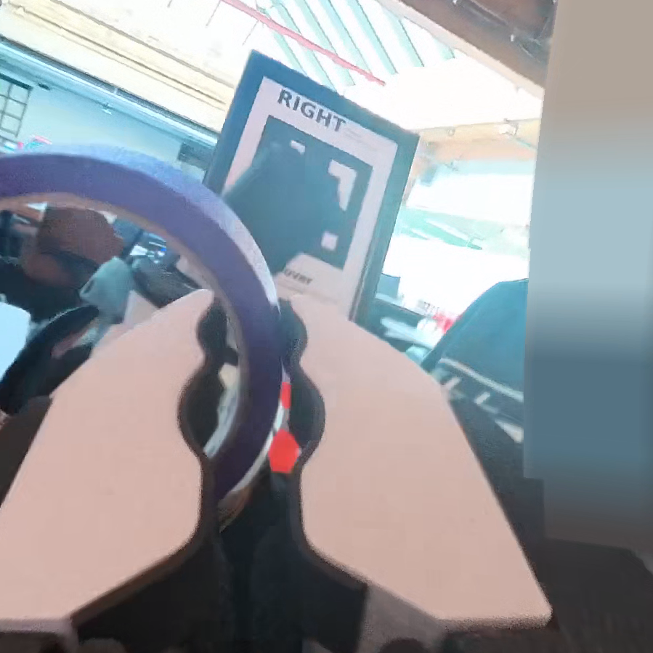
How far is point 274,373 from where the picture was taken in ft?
0.415

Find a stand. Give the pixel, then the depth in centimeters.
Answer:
[314,189], 26.9 centimeters

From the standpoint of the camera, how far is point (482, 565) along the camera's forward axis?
0.070 meters

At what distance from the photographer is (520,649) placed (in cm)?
6.2

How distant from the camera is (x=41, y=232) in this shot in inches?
75.75

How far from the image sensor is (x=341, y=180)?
74.7 cm

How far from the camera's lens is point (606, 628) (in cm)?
6.5

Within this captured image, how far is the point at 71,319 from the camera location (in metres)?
0.246

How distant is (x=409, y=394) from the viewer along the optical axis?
9.7 cm
